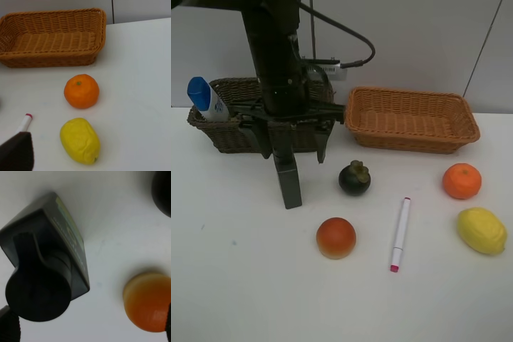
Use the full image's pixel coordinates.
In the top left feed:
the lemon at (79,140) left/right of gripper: left
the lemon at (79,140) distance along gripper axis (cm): 18.9
